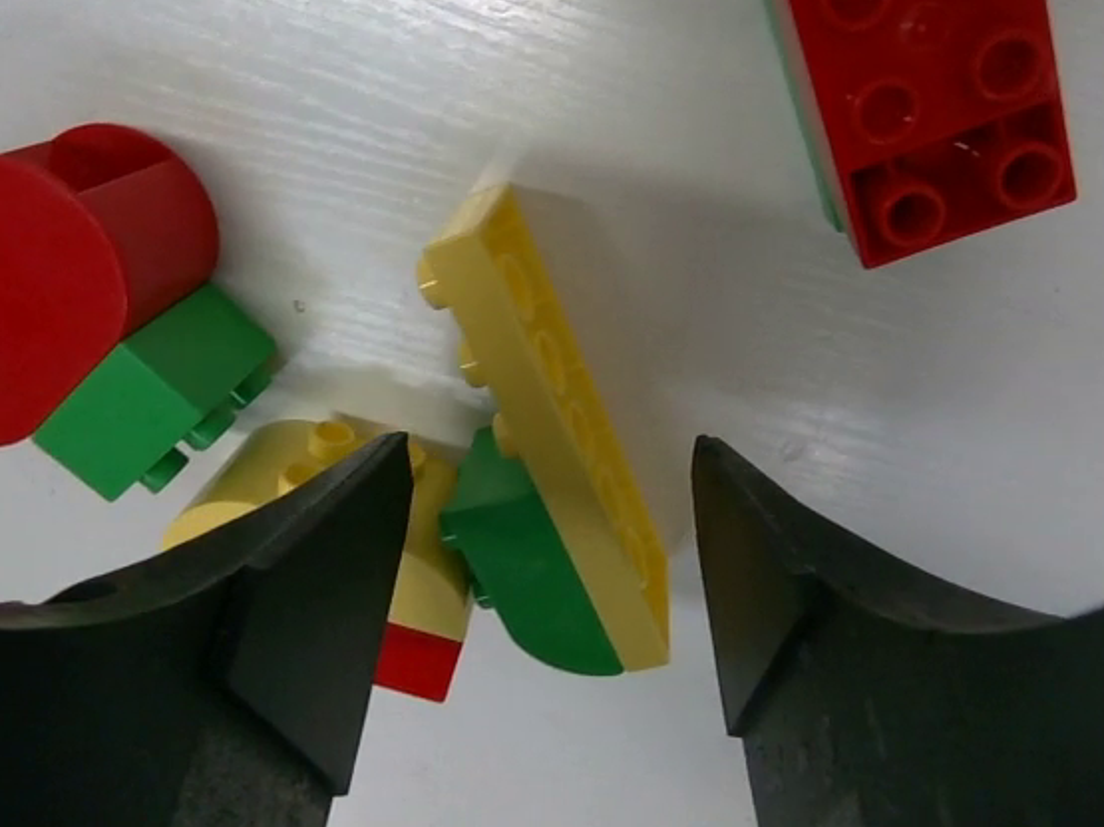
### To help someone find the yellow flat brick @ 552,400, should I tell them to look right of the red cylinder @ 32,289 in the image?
yes

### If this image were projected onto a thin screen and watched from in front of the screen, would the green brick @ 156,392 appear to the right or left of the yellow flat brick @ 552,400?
left

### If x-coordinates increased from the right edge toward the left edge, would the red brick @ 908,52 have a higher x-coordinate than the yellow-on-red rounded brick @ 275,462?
no

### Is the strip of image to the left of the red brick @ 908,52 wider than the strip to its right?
yes

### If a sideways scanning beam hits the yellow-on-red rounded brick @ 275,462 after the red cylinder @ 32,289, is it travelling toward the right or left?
right

